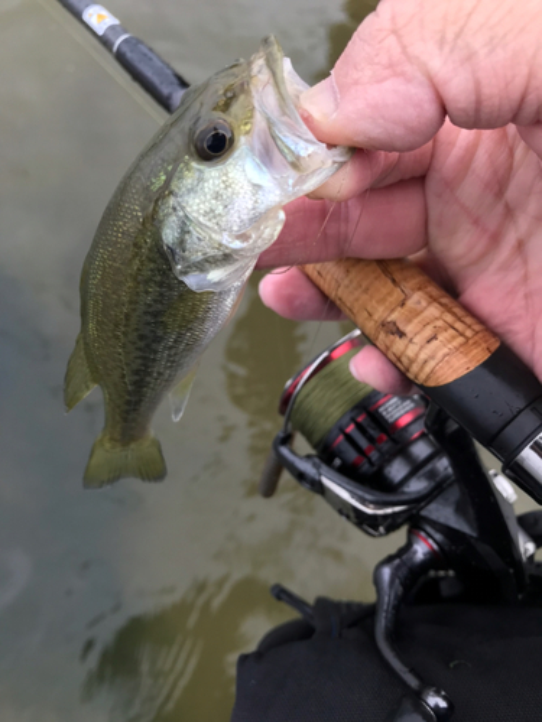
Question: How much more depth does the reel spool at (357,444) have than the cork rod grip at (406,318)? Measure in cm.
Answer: 5.8 cm

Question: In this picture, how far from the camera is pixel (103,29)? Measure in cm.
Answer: 27.4 cm

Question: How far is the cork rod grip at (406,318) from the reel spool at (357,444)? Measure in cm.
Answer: 7.2 cm

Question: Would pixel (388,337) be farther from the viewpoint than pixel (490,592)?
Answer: No

